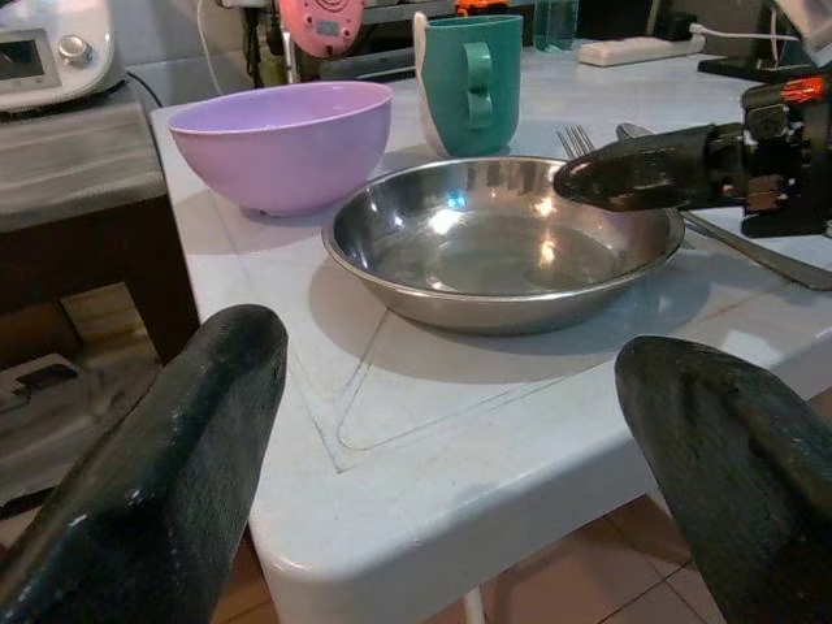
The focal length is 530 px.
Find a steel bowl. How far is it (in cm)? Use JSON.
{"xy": [469, 246], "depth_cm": 27.8}
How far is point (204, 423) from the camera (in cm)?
6.5
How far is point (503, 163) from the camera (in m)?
0.302
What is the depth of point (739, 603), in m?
0.070
